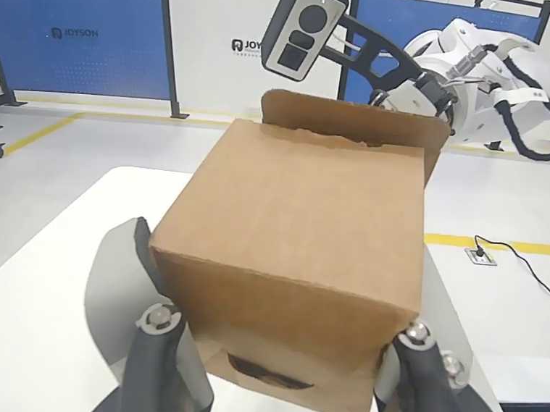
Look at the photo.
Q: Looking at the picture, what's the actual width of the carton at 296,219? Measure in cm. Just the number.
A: 7.5
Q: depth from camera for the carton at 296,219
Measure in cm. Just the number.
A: 10.2
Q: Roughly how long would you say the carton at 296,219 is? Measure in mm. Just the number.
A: 114
